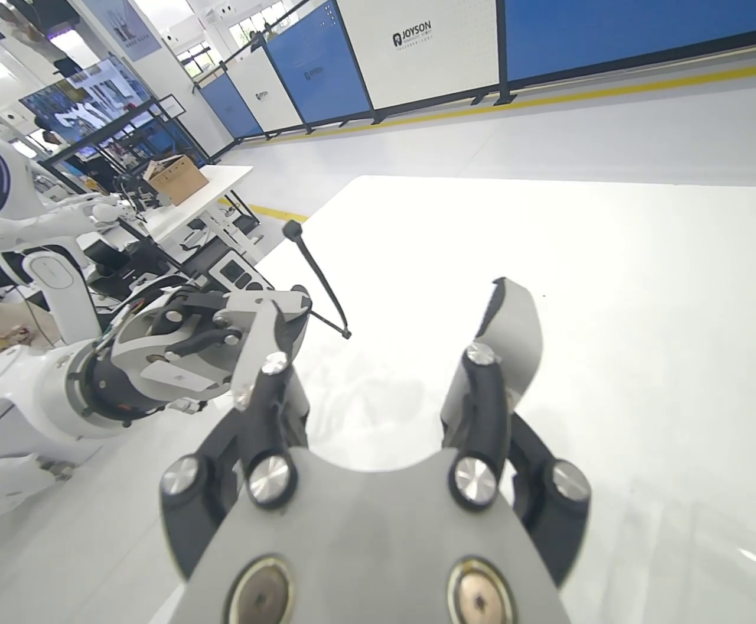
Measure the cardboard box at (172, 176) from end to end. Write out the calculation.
True size ~ 22.6 cm
Edges: (157, 191), (191, 161)
Apparent size = sqrt((191 - 157)**2 + (191 - 161)**2) = 45 px
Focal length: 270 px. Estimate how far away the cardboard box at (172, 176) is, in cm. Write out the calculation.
Distance = focal length * true size / apparent size = 270 * 22.6 / 45 = 135.6 cm
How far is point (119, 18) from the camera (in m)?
3.057
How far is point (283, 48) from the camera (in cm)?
278.2
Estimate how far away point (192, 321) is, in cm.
16.4
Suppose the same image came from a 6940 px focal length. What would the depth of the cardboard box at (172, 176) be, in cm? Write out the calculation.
Distance = focal length * true size / apparent size = 6940 * 22.6 / 45 = 3485.4 cm
